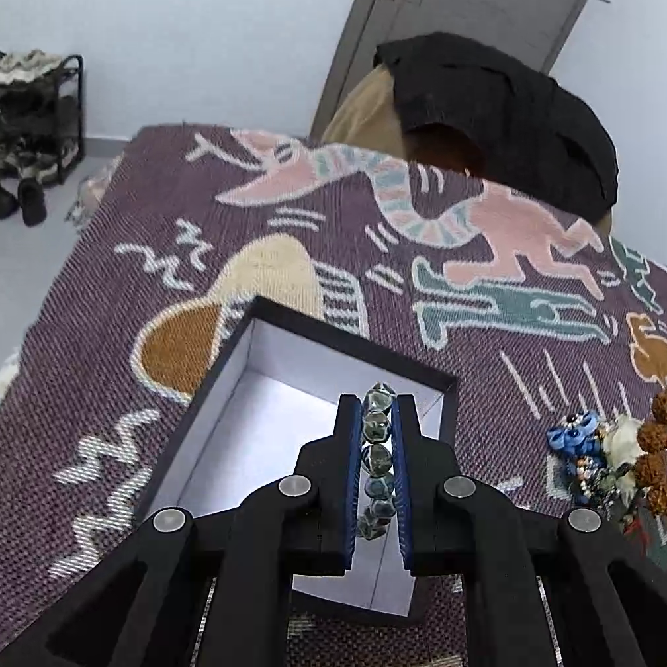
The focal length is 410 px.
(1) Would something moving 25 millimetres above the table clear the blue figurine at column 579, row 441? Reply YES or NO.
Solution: NO
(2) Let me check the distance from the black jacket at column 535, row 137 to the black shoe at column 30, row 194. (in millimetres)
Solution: 1603 millimetres
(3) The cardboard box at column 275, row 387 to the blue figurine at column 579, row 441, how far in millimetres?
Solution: 192 millimetres
